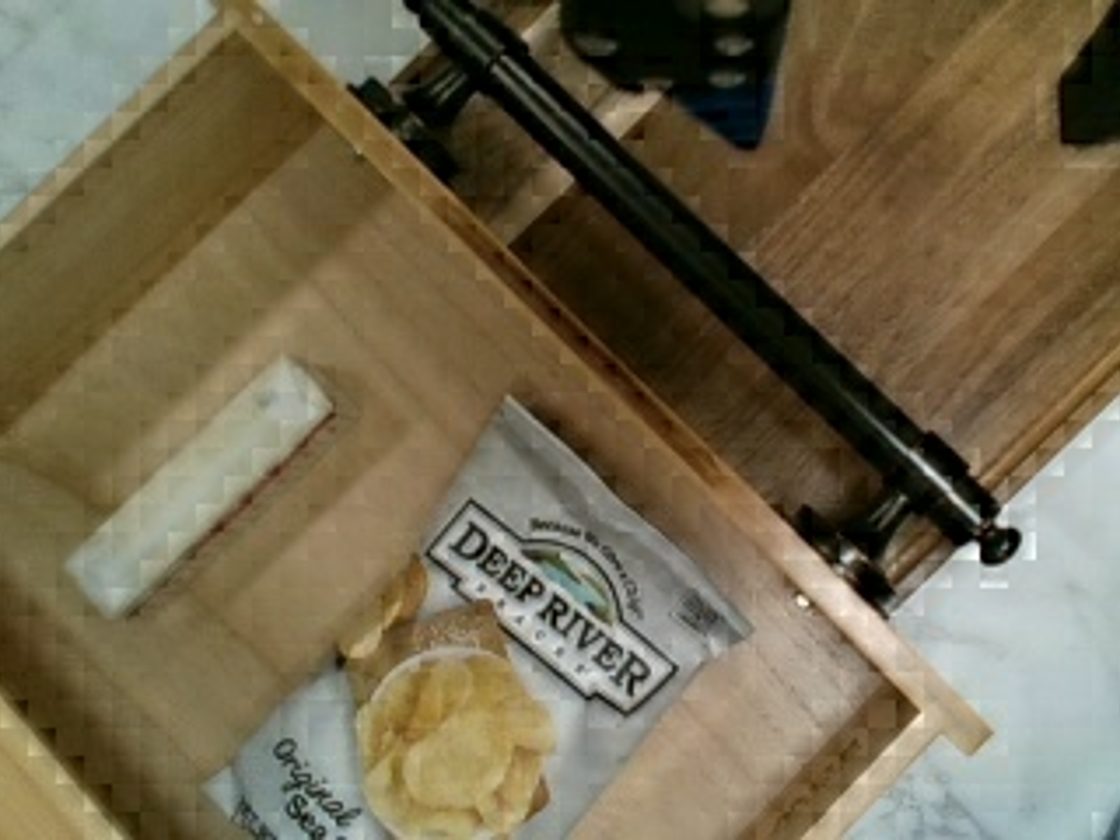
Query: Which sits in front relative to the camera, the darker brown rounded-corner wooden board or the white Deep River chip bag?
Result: the white Deep River chip bag
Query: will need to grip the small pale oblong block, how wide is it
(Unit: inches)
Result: 1.2 inches
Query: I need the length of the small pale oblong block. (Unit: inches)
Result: 4.6 inches
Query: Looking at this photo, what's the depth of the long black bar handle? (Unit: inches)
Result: 15.2 inches
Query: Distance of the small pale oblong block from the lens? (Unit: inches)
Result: 16.1 inches
